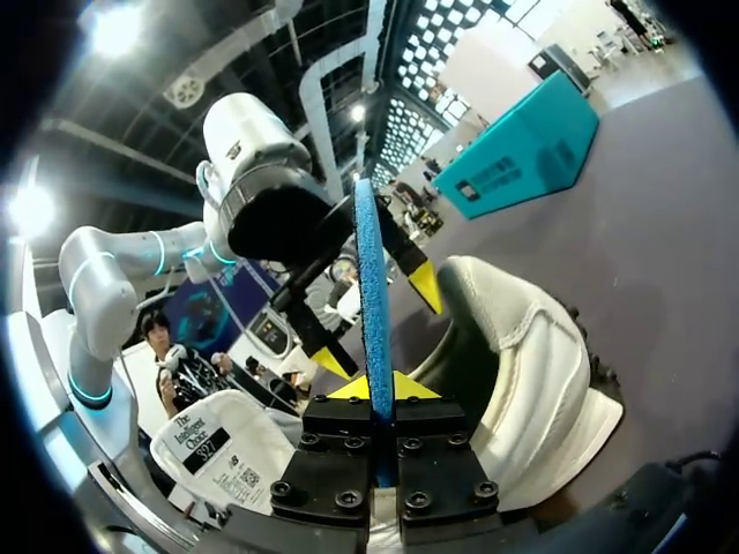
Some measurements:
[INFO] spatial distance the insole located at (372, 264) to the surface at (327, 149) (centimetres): 768.7
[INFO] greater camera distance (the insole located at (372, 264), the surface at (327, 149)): surface at (327, 149)
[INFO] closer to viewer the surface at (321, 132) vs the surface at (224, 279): surface at (224, 279)
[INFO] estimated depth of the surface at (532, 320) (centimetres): 7.6
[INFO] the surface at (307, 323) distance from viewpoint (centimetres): 19.5
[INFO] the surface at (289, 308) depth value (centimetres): 20.1
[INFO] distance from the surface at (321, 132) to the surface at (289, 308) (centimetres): 727.4
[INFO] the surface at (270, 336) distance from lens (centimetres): 421.3
